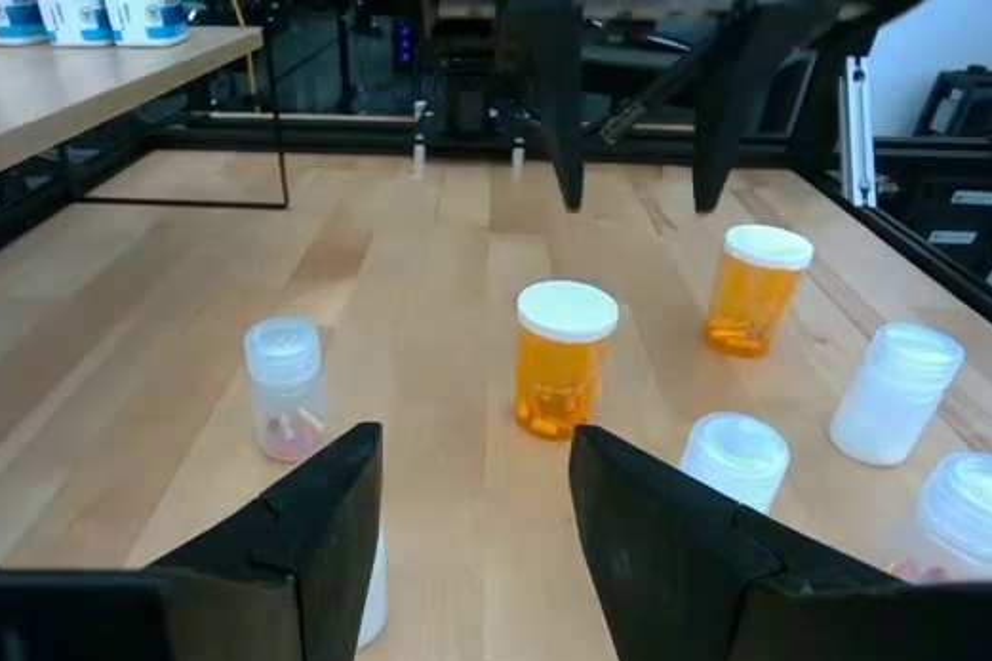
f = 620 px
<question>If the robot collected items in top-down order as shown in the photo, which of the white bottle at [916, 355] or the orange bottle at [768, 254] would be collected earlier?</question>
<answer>the orange bottle</answer>
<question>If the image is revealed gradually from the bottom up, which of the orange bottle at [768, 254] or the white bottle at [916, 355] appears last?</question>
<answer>the orange bottle</answer>
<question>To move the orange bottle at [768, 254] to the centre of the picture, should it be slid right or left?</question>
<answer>left</answer>
